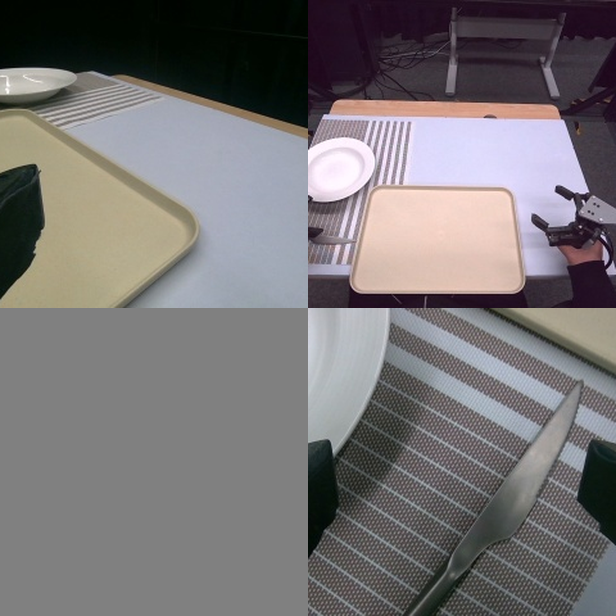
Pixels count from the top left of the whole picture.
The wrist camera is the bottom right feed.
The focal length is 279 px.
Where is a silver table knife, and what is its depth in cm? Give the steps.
Pixel: (525, 482)
Endpoints: (493, 498), (523, 520)
Span in the image = √((523 - 493)² + (520 - 498)²) = 37 px
Physical span ≈ 2.0 cm
Distance = focal length · physical span / span in the image = 279 · 2.0 / 37 = 15.1 cm
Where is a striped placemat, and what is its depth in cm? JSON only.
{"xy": [436, 436], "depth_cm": 16.2}
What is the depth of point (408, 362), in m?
0.168
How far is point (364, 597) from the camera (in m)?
0.153
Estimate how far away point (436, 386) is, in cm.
16.5
